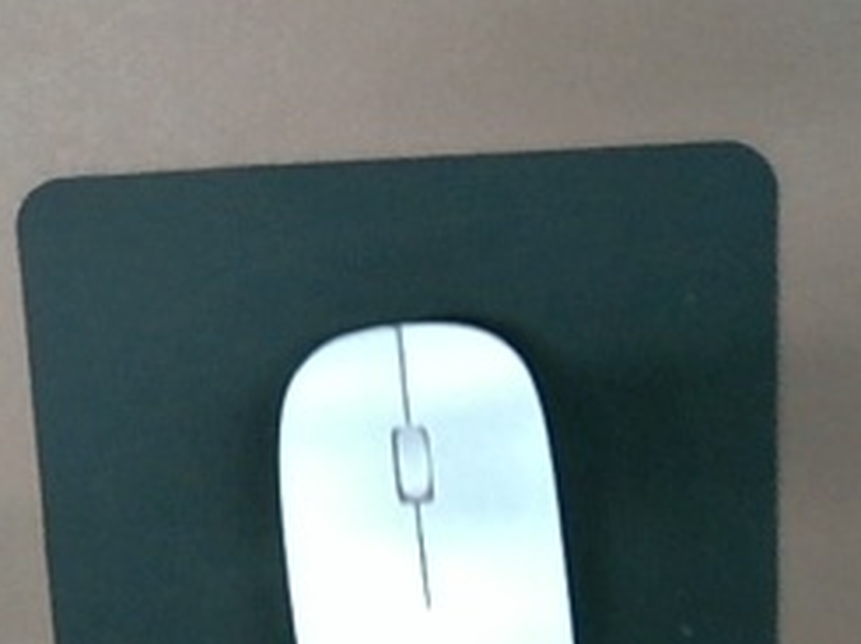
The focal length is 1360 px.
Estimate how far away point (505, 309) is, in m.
0.293
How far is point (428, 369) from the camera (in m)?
0.281
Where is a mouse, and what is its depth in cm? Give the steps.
Position in the image: (428, 575)
Edge pixels: (288, 589), (566, 558)
Span in the image = √((566 - 288)² + (589 - 558)²) = 280 px
True span ≈ 5.8 cm
Distance = focal length · true span / span in the image = 1360 · 5.8 / 280 = 28.2 cm
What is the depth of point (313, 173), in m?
0.293
